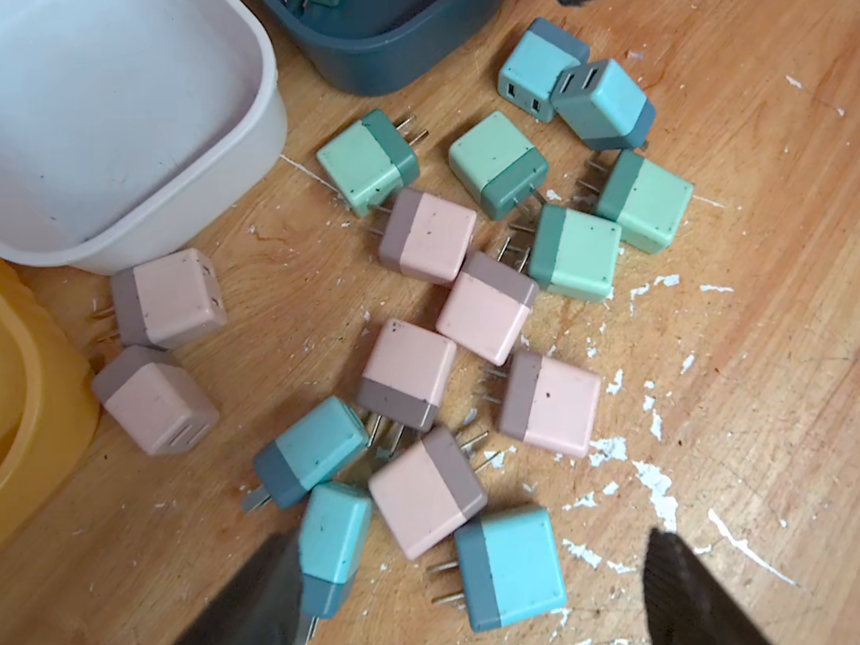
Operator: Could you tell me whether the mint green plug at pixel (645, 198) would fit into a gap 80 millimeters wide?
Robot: yes
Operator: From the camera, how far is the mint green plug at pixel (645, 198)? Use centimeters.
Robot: 29.7 centimeters
